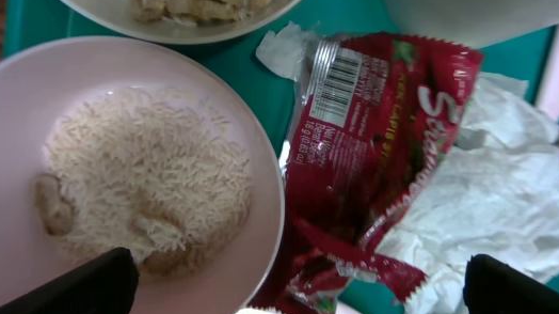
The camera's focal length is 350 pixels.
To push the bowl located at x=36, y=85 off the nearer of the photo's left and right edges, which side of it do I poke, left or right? right
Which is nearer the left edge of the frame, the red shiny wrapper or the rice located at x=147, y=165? the rice
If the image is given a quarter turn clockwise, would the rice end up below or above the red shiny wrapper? above
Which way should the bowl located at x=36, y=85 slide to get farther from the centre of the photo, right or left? left
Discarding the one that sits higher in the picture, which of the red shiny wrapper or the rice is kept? the rice
